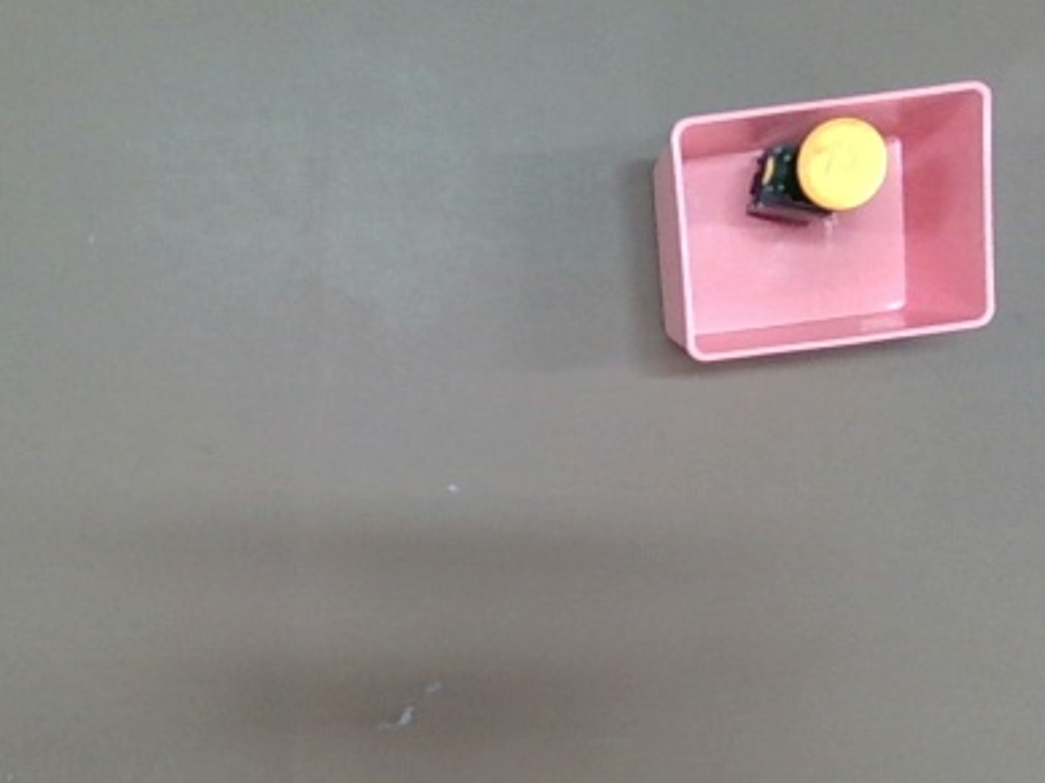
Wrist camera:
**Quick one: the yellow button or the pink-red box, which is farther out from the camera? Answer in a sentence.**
The pink-red box is the farther one.

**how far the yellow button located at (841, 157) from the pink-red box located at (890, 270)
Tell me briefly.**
Straight line: 11.1 cm.

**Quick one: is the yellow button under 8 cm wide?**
yes

